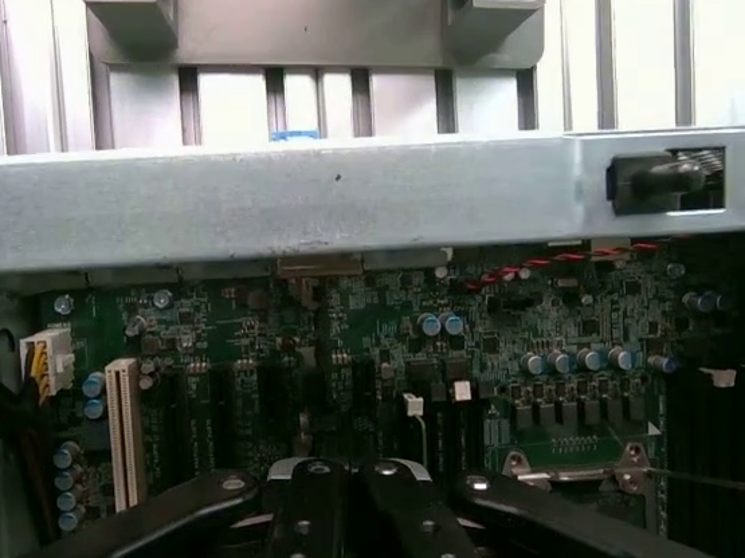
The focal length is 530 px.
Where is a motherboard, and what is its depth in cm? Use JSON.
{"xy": [522, 362], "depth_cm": 23.3}
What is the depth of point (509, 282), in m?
0.232
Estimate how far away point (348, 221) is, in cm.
7.8
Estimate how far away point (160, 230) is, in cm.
7.7
